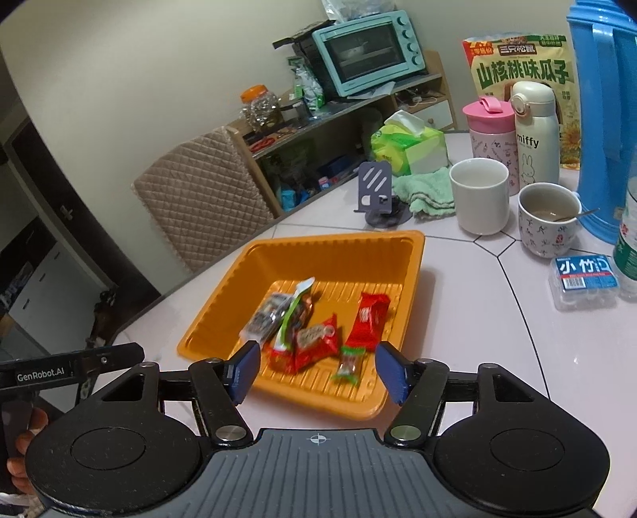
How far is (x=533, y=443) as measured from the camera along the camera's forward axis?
0.045 metres

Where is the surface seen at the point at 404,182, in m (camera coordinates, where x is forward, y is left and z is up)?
(0.483, -0.149, 0.160)

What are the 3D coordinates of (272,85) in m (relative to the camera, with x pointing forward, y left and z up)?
(1.132, 0.204, 0.853)

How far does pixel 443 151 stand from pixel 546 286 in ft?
1.112

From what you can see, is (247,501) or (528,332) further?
(528,332)

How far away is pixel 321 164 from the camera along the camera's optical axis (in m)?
1.378

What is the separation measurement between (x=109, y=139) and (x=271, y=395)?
1320 mm

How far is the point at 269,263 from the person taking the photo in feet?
1.539

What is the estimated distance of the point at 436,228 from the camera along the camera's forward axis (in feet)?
1.395

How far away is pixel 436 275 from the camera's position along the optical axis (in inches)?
14.37

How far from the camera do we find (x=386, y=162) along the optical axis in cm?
42.9

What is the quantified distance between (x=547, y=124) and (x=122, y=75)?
144.9 cm

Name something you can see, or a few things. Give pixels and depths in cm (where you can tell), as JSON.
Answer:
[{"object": "plain white cup", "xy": [480, 195], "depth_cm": 32.2}, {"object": "grey phone stand", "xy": [376, 187], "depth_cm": 44.7}, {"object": "small green sweet", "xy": [348, 365], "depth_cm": 30.6}, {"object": "patterned cup", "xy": [549, 219]}, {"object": "green cloth", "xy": [426, 191], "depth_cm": 43.5}, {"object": "pink tumbler", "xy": [491, 132], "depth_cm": 34.7}]

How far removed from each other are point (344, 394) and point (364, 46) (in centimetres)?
123.7

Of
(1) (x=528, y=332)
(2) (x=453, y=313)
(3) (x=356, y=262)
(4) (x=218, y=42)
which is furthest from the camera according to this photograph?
(4) (x=218, y=42)

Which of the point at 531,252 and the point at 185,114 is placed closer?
the point at 531,252

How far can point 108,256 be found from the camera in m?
2.612

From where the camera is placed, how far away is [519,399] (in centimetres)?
6.7
